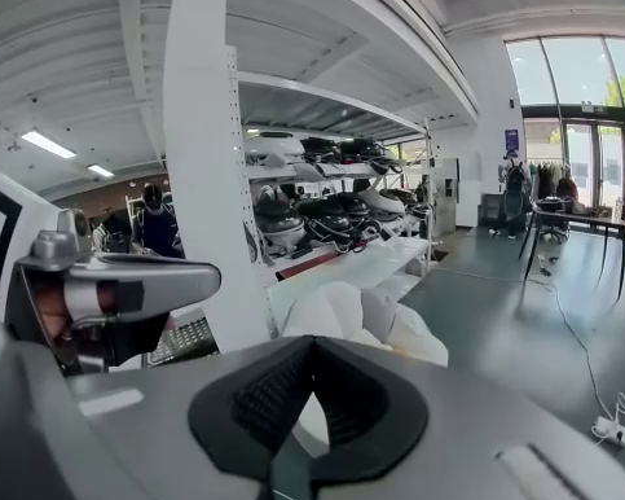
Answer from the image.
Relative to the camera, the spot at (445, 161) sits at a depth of 360 centimeters.
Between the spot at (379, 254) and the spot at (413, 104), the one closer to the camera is the spot at (379, 254).
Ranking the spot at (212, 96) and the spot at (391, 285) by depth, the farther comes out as the spot at (391, 285).
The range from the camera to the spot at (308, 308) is 88 centimeters.
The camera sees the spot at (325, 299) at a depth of 97 centimeters.
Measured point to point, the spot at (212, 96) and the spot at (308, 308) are 92 centimeters apart.
